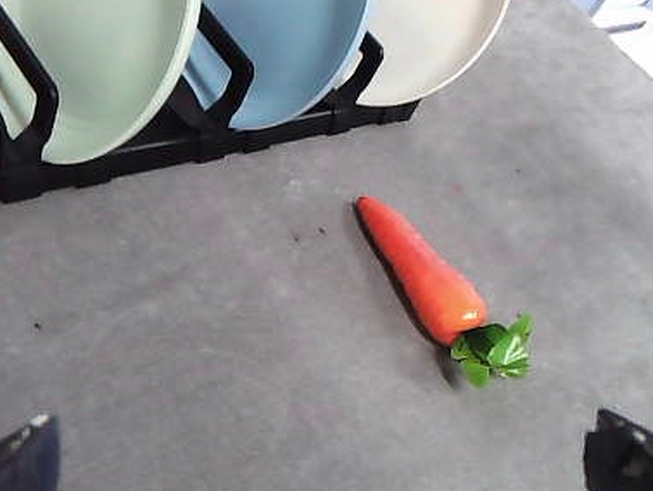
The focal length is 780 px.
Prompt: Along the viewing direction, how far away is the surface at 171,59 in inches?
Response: 16.7

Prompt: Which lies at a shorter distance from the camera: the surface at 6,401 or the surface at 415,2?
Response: surface at 6,401

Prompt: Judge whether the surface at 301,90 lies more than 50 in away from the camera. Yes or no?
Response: No

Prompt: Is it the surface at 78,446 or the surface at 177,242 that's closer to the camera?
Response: surface at 78,446

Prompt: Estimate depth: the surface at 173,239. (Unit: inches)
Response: 20.1

